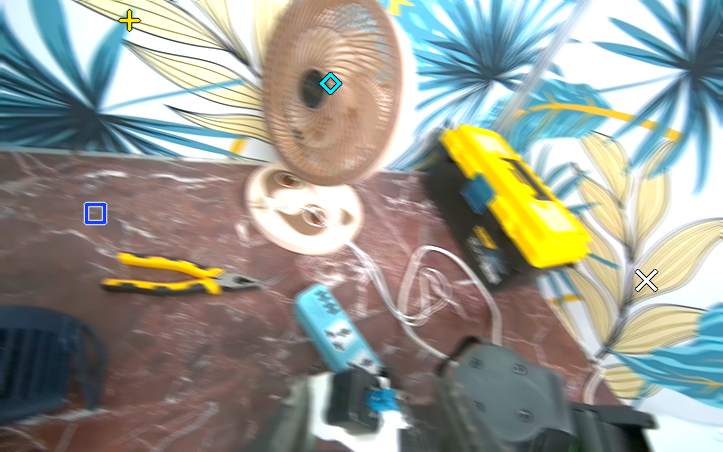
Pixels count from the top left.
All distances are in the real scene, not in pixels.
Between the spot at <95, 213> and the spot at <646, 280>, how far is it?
979 mm.
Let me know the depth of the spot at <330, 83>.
366 mm.
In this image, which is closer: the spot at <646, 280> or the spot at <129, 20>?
The spot at <129, 20>.
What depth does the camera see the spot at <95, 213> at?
419 mm.
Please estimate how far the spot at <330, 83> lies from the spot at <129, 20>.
294 mm.
